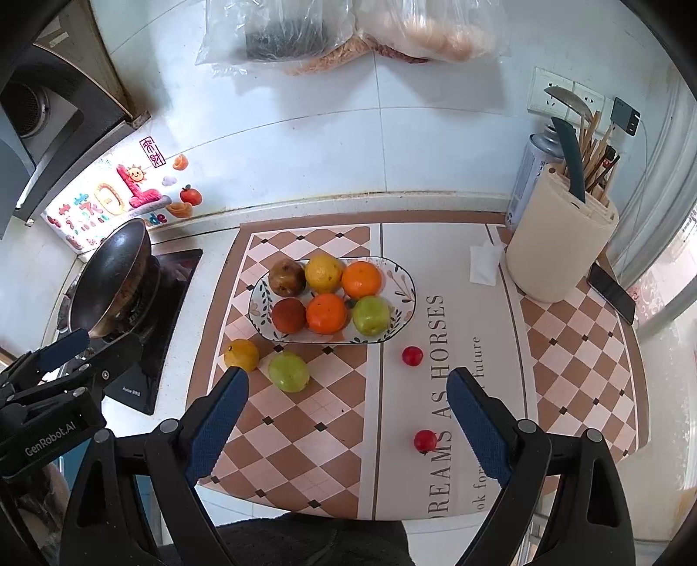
For the part of the cream utensil holder at pixel (557, 247) to be kept by the crop, which half of the frame should be trimmed off, left or right?
[a] left
[b] right

a

After swapping the positions of the green apple and the small red fruit at pixel (411, 355) in an editor, which side of the green apple is the small red fruit at pixel (411, 355) on, right or left?
[a] left
[b] right

a

In the camera view, does sliding the small red fruit at pixel (411, 355) toward the green apple mean moving it right or left?
[a] left
[b] right

a

Is the claim 'the folded tissue is not on the left side of the photo' correct?
[a] yes
[b] no

a

To drag the folded tissue away from the centre of the photo, which way should it be pulled, left or right?
[a] left
[b] right

b

If a gradient fades the image to black at its top edge, which of the small red fruit at pixel (411, 355) or the folded tissue would be dimmed more?
[a] the folded tissue
[b] the small red fruit

a

